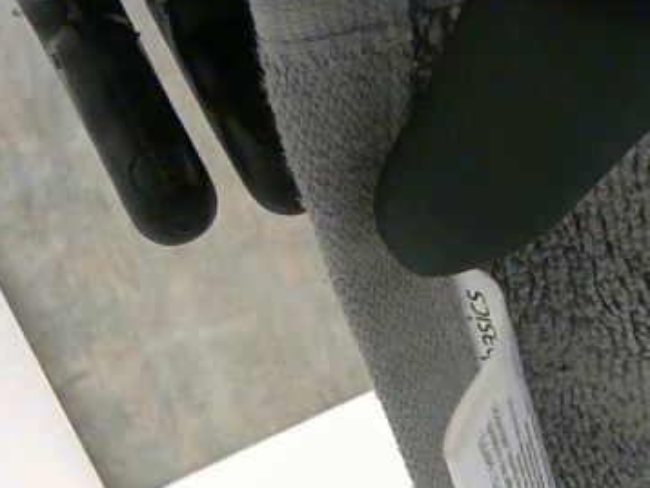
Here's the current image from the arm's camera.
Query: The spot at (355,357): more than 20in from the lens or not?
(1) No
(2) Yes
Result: 2
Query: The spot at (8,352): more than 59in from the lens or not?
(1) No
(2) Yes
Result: 1
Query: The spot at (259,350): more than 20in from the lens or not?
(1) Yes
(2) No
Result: 1
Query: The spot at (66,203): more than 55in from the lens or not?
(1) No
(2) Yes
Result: 1
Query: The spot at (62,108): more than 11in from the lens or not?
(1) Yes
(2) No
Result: 1
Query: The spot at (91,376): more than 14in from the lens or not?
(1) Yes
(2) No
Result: 1
